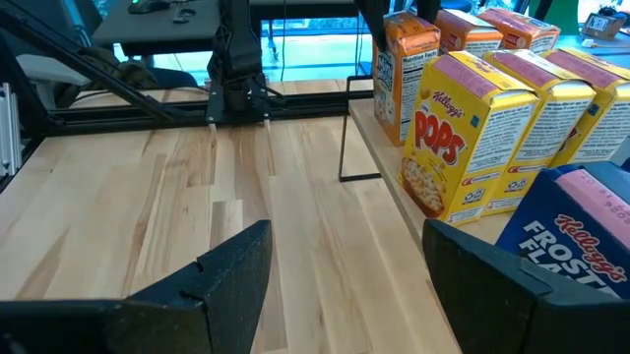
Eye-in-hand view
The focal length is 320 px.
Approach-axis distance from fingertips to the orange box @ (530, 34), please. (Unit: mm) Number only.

238

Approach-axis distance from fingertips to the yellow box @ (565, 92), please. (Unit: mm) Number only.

118

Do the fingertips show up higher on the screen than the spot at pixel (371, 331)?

yes

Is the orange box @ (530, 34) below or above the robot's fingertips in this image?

above

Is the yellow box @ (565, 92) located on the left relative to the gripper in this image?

no

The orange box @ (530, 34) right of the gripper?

yes

